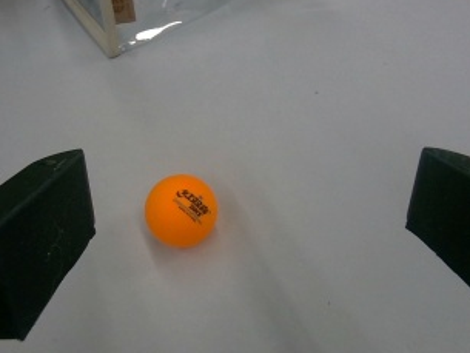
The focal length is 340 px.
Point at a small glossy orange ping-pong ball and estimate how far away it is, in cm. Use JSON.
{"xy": [182, 202], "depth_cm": 17.0}
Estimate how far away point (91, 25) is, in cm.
31.6
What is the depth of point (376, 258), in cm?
18.8
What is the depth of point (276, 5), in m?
0.330
